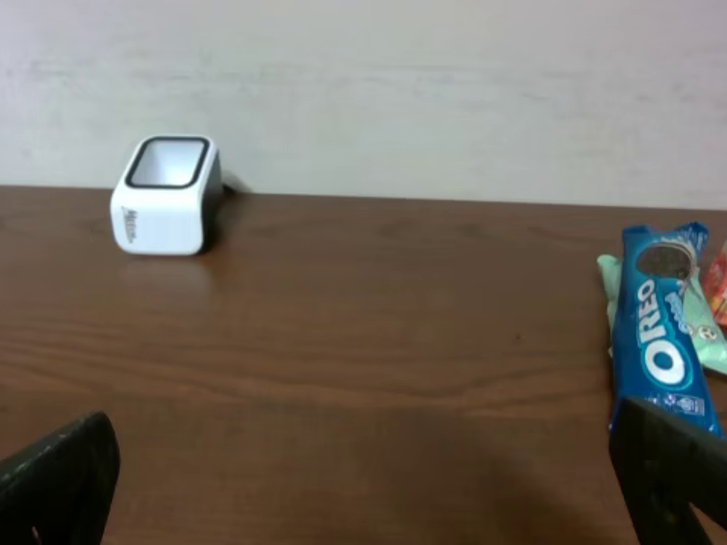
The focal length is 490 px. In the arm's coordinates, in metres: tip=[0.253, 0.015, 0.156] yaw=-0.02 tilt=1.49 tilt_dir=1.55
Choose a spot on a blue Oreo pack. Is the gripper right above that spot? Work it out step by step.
Blue Oreo pack: pixel (658, 376)
Where the gripper would land: below the image
Offset right in the image ≈ 0.187 m
Offset up in the image ≈ 0.168 m
Image right, in the arm's axes = (cos(yaw), sin(yaw)) = (cos(-0.02), sin(-0.02)) = (1.000, -0.020)
Image up, in the arm's axes = (-sin(yaw), cos(yaw)) = (0.020, 1.000)
Move = offset right · image right + offset up · image up = 0.187 · (1.000, -0.020) + 0.168 · (0.020, 1.000) = (0.190, 0.164) m
New position = tip + move = (0.253, 0.015) + (0.190, 0.164) = (0.443, 0.179) m
Distance to move = √(0.190² + 0.164²) = 0.251 m
Lined up (within 0.02 m)? 0.251 ≥ 0.02, so no
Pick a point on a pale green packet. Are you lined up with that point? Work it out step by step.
Pale green packet: pixel (715, 355)
Where the gripper would land: below the image
Offset right in the image ≈ 0.248 m
Offset up in the image ≈ 0.202 m
Image right, in the arm's axes = (cos(yaw), sin(yaw)) = (cos(-0.02), sin(-0.02)) = (1.000, -0.020)
Image up, in the arm's axes = (-sin(yaw), cos(yaw)) = (0.020, 1.000)
Move = offset right · image right + offset up · image up = 0.248 · (1.000, -0.020) + 0.202 · (0.020, 1.000) = (0.252, 0.197) m
New position = tip + move = (0.253, 0.015) + (0.252, 0.197) = (0.505, 0.212) m
Distance to move = √(0.252² + 0.197²) = 0.320 m
Lined up (within 0.02 m)? 0.320 ≥ 0.02, so no
